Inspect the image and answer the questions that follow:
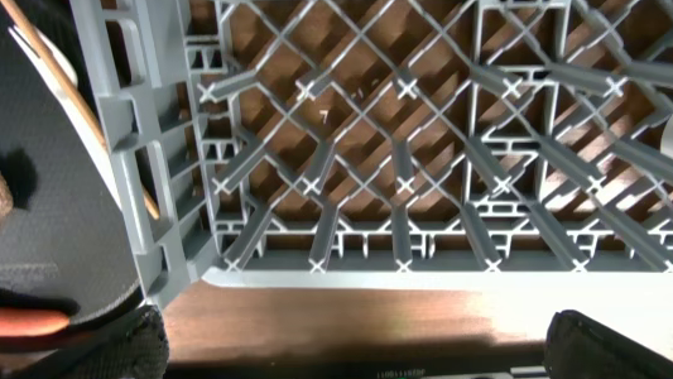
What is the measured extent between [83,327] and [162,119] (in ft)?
0.854

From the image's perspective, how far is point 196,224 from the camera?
33.5 centimetres

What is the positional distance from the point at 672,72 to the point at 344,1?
8.13 inches

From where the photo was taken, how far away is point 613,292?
348 mm

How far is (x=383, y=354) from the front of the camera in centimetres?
39.9

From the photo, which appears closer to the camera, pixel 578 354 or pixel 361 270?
pixel 578 354

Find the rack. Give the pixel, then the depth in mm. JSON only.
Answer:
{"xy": [443, 262], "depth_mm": 328}

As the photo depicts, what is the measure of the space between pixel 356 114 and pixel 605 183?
0.202 m

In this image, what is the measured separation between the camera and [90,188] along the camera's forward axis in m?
0.356

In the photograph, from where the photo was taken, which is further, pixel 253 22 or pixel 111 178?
pixel 111 178

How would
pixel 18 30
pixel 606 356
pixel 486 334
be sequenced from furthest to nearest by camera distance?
pixel 486 334, pixel 18 30, pixel 606 356

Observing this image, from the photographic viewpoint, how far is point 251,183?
1.118 feet

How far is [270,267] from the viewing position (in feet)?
1.113

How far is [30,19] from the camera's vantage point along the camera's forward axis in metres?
0.304

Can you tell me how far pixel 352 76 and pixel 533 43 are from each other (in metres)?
0.125

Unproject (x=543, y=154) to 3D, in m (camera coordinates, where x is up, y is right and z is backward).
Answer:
(0.025, 0.146, -0.281)

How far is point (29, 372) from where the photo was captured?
0.065 metres

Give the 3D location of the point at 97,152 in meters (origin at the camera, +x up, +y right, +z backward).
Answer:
(0.030, -0.190, -0.334)
